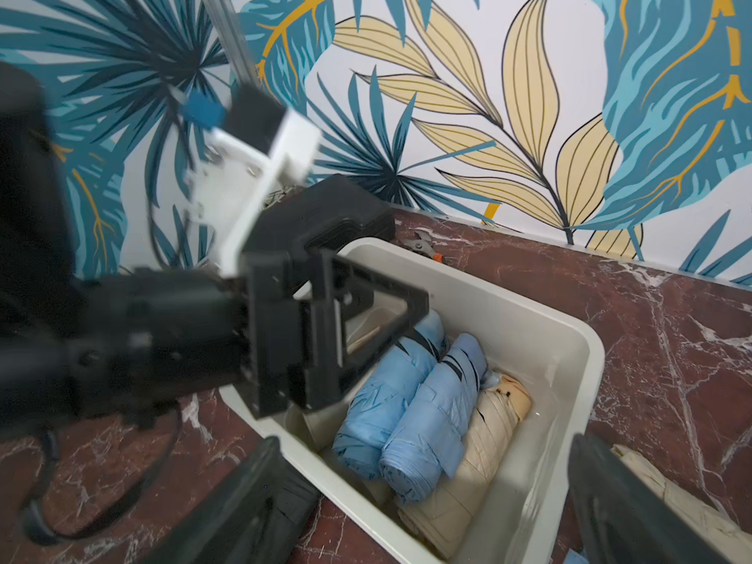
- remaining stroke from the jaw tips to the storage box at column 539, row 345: 8.3 inches
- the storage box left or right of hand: right
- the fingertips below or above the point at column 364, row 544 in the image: above
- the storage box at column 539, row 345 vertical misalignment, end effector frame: 5.6 inches down
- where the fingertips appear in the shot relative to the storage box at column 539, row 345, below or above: below
